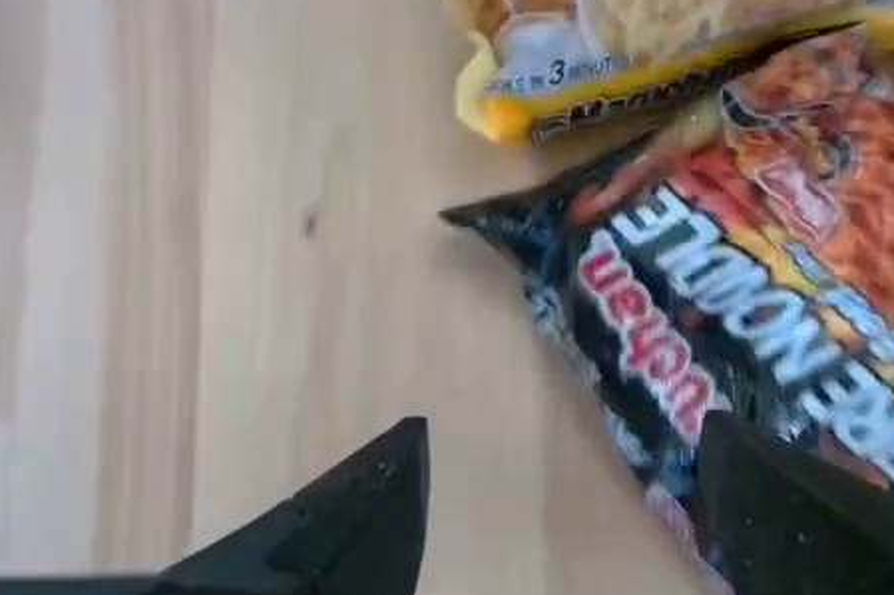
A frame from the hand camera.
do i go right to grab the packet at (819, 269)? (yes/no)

Yes.

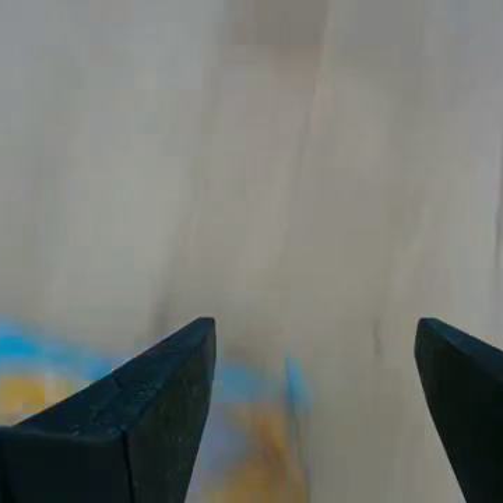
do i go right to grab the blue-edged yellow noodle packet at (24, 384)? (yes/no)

No.

